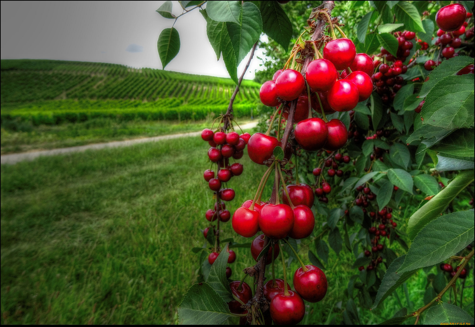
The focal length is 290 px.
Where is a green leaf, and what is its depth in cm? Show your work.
Pixel: (220, 275)
Edge pixels: (225, 301), (226, 243)
Span in the image = √((226 - 225)² + (301 - 243)²) = 58 px
Real span ≈ 3.8 cm
Depth = focal length × real span / span in the image = 290 × 3.8 / 58 = 19.0 cm
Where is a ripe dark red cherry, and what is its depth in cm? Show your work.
Pixel: (310, 283)
Edge pixels: (300, 267), (320, 300)
Span in the image = √((320 - 300)² + (300 - 267)²) = 39 px
Real span ≈ 2.3 cm
Depth = focal length × real span / span in the image = 290 × 2.3 / 39 = 17.1 cm
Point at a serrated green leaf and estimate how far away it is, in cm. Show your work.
Pixel: (392, 280)
Edge pixels: (372, 308), (405, 255)
Span in the image = √((405 - 372)² + (308 - 255)²) = 62 px
Real span ≈ 4.5 cm
Depth = focal length × real span / span in the image = 290 × 4.5 / 62 = 21.0 cm
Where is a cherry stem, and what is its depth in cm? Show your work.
Pixel: (284, 269)
Edge pixels: (279, 240), (287, 295)
Span in the image = √((287 - 279)² + (295 - 240)²) = 56 px
Real span ≈ 3.2 cm
Depth = focal length × real span / span in the image = 290 × 3.2 / 56 = 16.6 cm
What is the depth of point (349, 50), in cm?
16.8
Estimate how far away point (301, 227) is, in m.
0.165
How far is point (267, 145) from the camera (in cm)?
17.2
